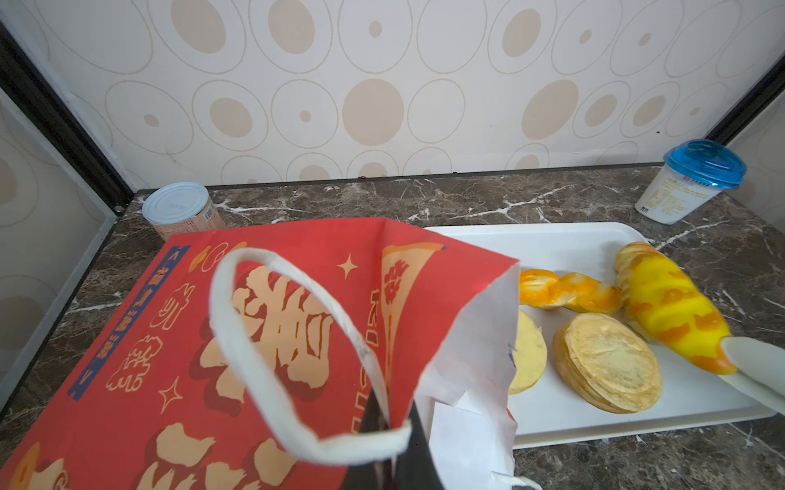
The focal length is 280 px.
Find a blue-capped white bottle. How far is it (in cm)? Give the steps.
Pixel: (704, 169)
Edge pixels: (670, 150), (700, 205)
Apparent size = sqrt((700 - 670)^2 + (205 - 150)^2) = 63 px
Physical size: about 9.5 cm
Depth = focal length * physical size / apparent size = 280 * 9.5 / 63 = 42.2 cm
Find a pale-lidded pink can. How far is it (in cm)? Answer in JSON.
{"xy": [178, 208], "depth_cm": 35.0}
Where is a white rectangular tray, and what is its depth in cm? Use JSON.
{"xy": [560, 247], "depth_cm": 42.9}
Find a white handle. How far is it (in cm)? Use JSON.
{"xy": [342, 450], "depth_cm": 6.6}
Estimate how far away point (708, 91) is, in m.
0.541
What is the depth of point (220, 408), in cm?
13.2
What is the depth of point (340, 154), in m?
0.504
